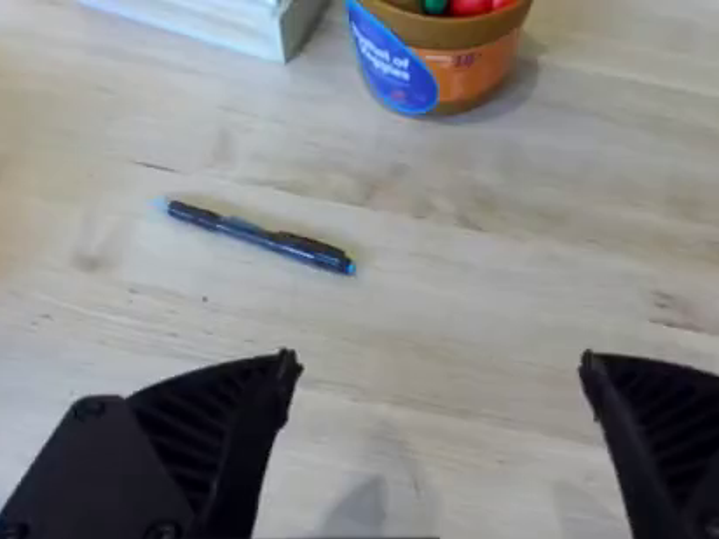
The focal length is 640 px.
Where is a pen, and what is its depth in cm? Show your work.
Location: (260, 236)
Edges: (168, 204), (354, 266)
Span in the image = √((354 − 168)² + (266 − 204)²) = 196 px
Actual span ≈ 12.9 cm
Depth = focal length × actual span ÷ span in the image = 640 × 12.9 ÷ 196 = 42.1 cm
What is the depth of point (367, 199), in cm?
44.6
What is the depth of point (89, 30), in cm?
48.6
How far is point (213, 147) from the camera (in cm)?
45.0
